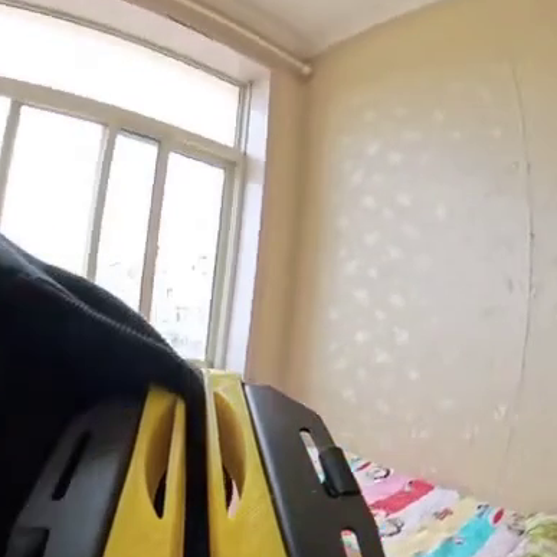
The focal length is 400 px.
direct distance the surface at [393, 413]–the surface at [510, 315] (centimetres): 78
distance camera to the surface at [199, 333] (centimetres): 253
the surface at [510, 315] z distance from camera (centimetres): 176
farther from lens, the surface at [393, 413] or the surface at [377, 491]: surface at [393, 413]
